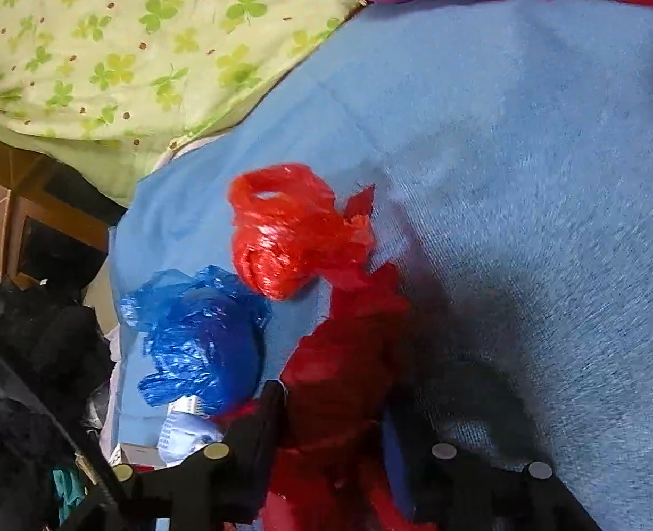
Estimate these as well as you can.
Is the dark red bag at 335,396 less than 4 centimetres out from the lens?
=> nope
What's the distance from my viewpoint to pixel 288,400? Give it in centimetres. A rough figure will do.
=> 10 centimetres
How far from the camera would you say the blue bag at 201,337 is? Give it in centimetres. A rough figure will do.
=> 16 centimetres
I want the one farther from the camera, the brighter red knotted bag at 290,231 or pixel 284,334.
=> pixel 284,334
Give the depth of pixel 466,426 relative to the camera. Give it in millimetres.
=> 94 millimetres
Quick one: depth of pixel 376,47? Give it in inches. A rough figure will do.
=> 11 inches
